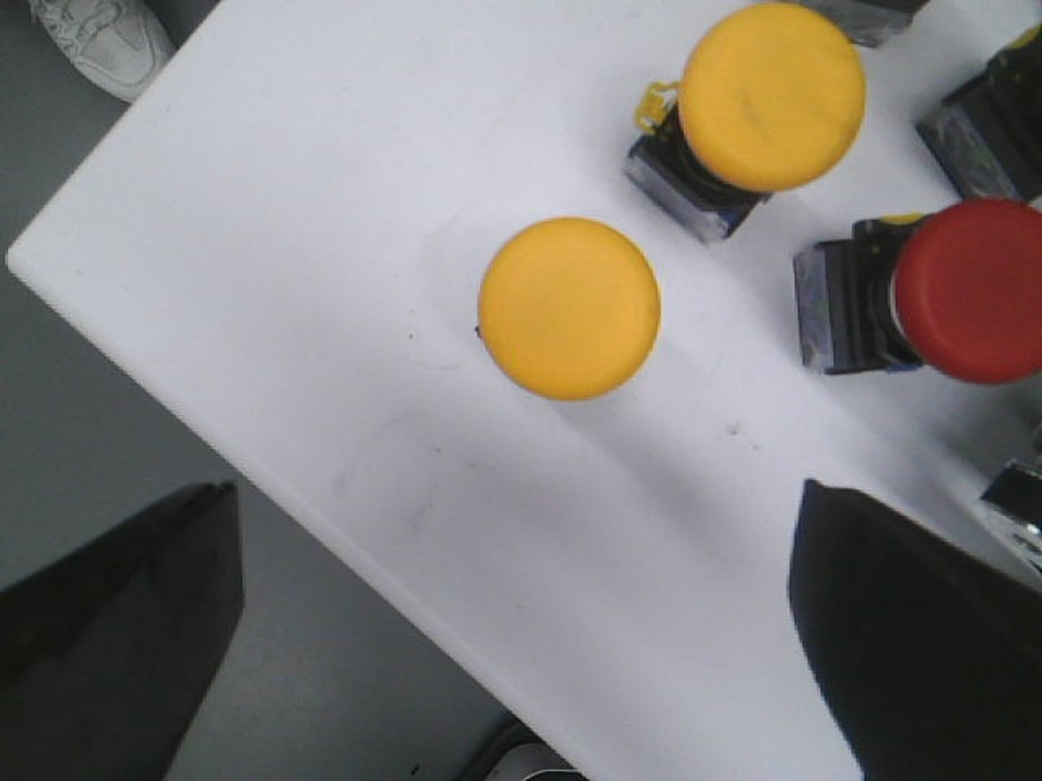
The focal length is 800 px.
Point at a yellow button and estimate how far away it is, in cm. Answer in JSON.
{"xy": [570, 292], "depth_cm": 16.3}
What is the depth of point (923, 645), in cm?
7.8
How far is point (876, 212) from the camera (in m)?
0.241
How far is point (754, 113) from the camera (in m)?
0.166
